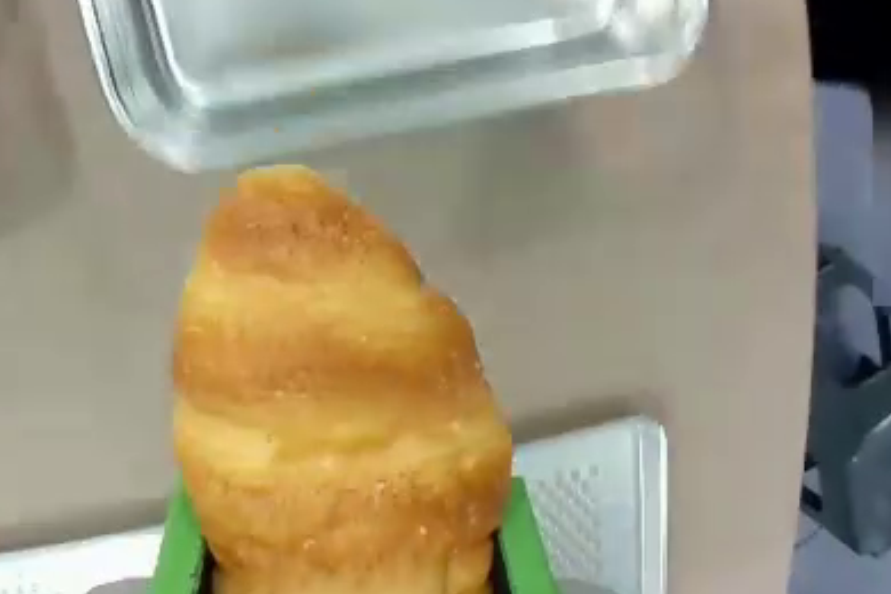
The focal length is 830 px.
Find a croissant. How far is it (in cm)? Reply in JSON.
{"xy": [336, 419], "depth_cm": 11.0}
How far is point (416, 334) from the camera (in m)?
0.115
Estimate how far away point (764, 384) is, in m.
0.344
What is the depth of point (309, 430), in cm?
11.0
